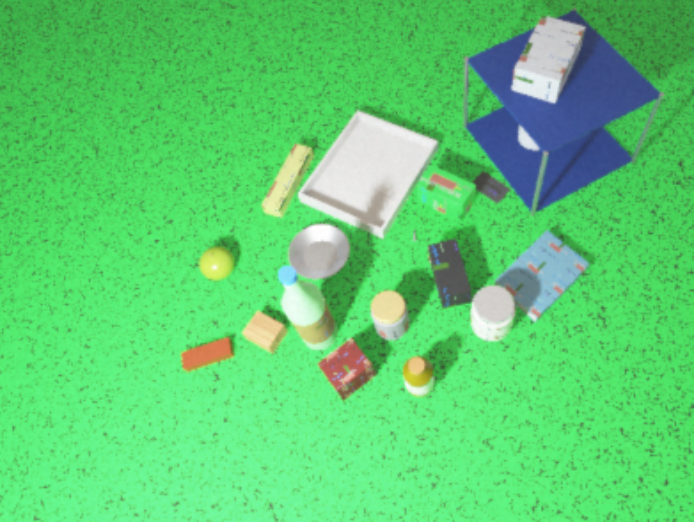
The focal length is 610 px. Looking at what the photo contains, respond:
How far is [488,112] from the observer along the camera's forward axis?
60.07 inches

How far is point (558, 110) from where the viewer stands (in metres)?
1.201

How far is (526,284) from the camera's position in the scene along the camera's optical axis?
127.8cm

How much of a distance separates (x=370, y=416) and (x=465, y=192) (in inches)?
20.54

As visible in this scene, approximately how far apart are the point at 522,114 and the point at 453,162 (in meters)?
0.289

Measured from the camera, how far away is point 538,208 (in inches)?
53.99

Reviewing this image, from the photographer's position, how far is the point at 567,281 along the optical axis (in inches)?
49.86

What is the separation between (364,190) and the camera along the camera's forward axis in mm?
1474

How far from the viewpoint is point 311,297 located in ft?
3.740

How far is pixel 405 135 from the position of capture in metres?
1.515

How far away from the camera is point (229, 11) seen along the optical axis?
1836 mm

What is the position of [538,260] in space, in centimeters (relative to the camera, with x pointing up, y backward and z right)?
(0.2, -129.8, 42.2)

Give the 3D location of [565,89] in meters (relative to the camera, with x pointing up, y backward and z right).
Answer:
(0.364, -1.222, 0.465)

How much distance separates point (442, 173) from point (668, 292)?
1.829ft

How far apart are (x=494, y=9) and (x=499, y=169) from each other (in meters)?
0.574

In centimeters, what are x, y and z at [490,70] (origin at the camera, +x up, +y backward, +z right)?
(41.9, -127.6, 31.6)
